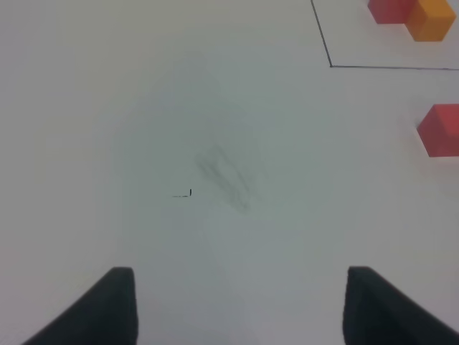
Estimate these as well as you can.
fingers to the red block at pixel (439, 129) forward along the tool axis: 34.1 centimeters.
required lateral move for the red block at pixel (439, 129): Right.
